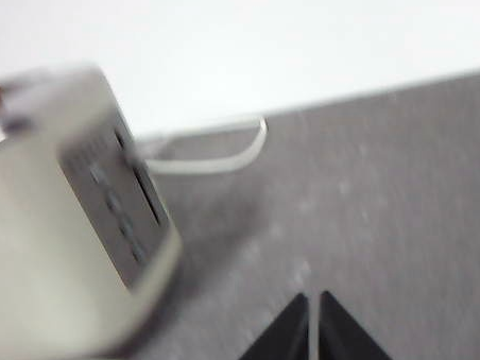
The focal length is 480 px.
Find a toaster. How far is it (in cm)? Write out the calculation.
Pixel: (72, 240)
Endpoints: (72, 71), (72, 357)
Size in the image = 357 - 71 = 286 px
True size: about 19.7 cm
Depth = focal length * true size / size in the image = 480 * 19.7 / 286 = 33.1 cm
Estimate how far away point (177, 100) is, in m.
0.764
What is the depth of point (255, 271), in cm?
39.9
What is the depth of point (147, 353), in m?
0.346
